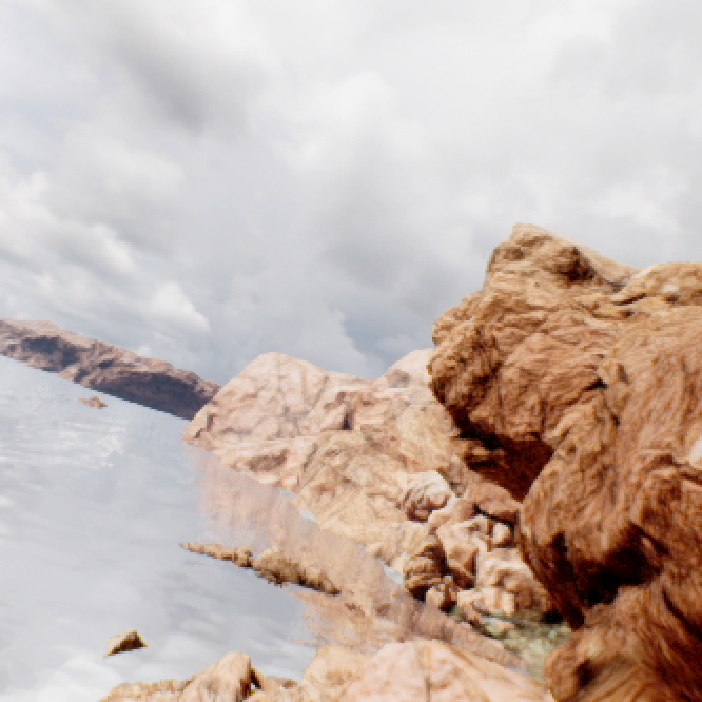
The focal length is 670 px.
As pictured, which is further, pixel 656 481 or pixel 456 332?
pixel 456 332

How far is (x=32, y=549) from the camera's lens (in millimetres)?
52855

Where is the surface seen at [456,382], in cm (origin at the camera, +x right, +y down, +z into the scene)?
(860, 262, 6014)

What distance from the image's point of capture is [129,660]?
4078 centimetres

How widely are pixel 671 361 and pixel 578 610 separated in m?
9.29

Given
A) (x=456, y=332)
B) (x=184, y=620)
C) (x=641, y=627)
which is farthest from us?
(x=456, y=332)

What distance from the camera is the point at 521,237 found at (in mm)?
70489

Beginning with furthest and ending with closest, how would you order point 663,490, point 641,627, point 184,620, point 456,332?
point 456,332
point 184,620
point 641,627
point 663,490

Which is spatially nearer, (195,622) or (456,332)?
(195,622)

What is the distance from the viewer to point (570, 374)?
52241mm

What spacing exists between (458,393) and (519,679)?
110 feet

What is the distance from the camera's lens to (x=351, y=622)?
6495 cm

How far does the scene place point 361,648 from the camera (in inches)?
2326

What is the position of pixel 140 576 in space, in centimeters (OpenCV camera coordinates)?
(-1810, 1906, 5597)

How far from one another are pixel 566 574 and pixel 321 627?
4153 centimetres

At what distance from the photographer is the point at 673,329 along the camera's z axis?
83.1 feet

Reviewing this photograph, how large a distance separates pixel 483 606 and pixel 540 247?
1669 inches

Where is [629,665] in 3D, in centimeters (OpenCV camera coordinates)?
(701, 810, 1904)

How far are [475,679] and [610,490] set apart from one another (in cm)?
1064

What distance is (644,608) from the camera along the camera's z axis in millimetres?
18559

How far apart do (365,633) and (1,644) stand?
115ft

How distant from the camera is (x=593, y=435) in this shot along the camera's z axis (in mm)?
25087

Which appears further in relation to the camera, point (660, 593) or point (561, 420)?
point (561, 420)
